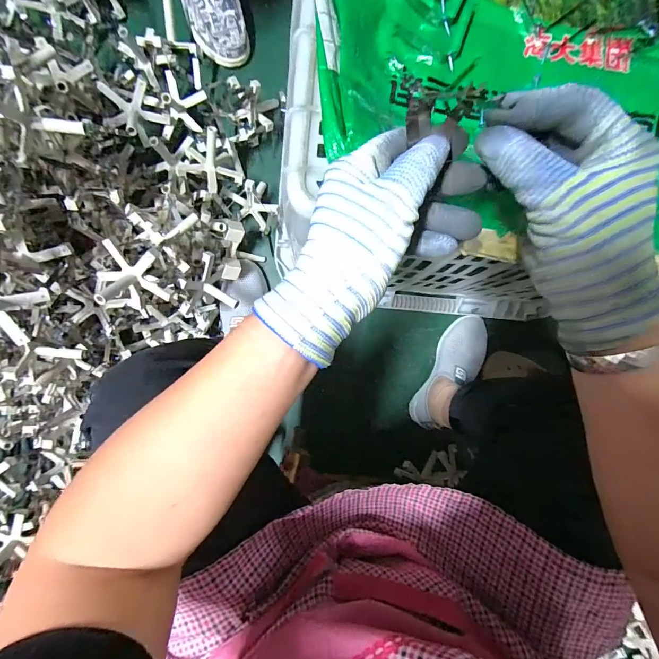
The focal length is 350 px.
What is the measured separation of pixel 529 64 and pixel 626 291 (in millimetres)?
238

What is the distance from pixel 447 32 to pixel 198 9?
0.561 metres

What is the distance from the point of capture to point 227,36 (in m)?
0.630

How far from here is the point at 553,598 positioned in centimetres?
28.7

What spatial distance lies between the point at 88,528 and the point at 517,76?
45.2 centimetres

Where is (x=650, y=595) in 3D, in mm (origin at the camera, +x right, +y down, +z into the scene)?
(207, 171, 225)

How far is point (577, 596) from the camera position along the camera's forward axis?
0.279 metres

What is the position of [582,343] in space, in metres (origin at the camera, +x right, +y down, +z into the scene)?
(0.159, 0.009, 0.219)

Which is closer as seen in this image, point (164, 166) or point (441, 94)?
point (441, 94)

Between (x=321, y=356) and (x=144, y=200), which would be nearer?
(x=321, y=356)

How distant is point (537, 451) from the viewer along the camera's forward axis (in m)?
0.461

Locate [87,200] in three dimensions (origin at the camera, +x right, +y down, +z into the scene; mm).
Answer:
(-371, -197, 535)

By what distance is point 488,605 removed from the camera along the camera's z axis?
31.9 cm

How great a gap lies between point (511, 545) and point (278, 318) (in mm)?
299

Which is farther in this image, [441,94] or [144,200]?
[144,200]

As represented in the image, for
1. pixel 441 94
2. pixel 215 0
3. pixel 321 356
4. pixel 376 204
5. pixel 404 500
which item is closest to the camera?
pixel 376 204

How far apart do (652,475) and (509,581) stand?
174 mm

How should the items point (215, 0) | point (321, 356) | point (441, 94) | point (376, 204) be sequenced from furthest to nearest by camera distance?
1. point (215, 0)
2. point (441, 94)
3. point (321, 356)
4. point (376, 204)

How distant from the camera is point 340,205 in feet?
0.608

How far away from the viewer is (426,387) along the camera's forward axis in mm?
667

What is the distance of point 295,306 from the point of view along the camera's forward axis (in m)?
0.188

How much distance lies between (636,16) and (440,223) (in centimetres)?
29.3

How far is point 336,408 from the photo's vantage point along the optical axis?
2.443 feet
